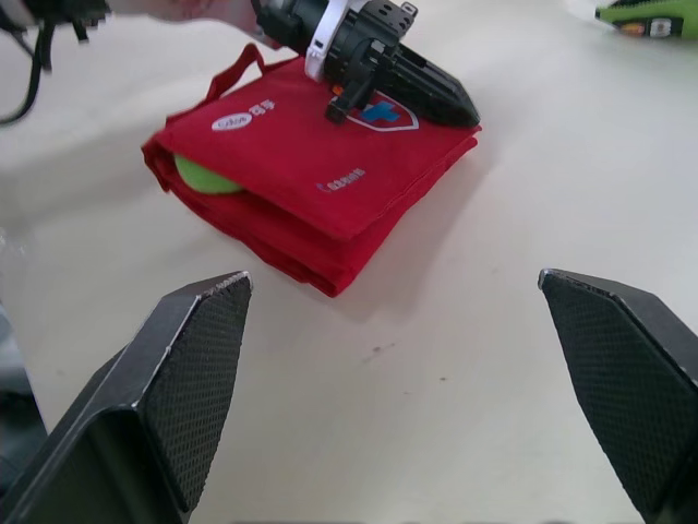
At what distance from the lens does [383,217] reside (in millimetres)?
248

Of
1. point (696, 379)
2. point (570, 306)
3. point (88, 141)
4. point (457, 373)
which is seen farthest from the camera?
point (88, 141)

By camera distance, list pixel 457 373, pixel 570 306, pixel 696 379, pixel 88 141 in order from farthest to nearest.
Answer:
1. pixel 88 141
2. pixel 457 373
3. pixel 570 306
4. pixel 696 379

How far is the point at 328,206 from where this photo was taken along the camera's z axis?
0.226 meters

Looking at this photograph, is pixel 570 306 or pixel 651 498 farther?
pixel 570 306

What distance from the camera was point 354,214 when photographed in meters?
0.225

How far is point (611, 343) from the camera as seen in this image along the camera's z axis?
7.4 cm

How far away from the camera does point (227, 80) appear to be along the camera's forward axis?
306mm

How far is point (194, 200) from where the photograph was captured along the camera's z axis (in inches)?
10.49

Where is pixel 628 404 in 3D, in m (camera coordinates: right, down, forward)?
(0.046, 0.023, 0.070)

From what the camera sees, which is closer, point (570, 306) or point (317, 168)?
point (570, 306)

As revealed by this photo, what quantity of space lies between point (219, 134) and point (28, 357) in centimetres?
17.3

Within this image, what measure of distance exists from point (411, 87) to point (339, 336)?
169 mm

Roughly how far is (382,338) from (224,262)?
11.6cm

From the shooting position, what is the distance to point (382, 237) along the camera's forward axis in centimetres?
24.9

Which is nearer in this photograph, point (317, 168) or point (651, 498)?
point (651, 498)

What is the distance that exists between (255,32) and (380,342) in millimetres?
251

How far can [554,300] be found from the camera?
0.318 feet

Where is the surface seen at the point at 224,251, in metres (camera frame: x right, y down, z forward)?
(-0.083, -0.008, 0.278)

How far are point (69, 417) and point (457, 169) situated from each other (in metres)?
0.279

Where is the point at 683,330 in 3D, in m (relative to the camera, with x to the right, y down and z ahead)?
(0.053, 0.011, 0.066)

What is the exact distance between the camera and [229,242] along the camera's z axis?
0.282 metres

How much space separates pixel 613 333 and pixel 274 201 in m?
0.187
